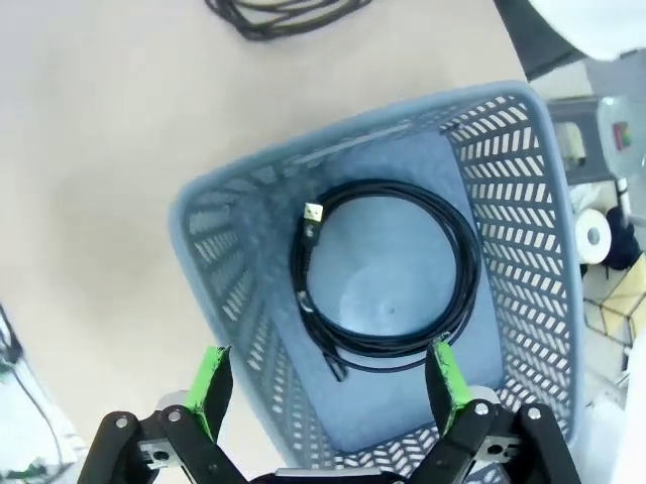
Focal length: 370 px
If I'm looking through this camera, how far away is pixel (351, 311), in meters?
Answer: Approximately 0.317m
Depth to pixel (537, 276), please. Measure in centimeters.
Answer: Approximately 24.1cm
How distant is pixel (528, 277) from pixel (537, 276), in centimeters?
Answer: Approximately 1.3cm
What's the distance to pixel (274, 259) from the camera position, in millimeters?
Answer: Approximately 301mm
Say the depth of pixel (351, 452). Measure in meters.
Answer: Approximately 0.347m
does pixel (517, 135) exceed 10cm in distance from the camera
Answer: Yes
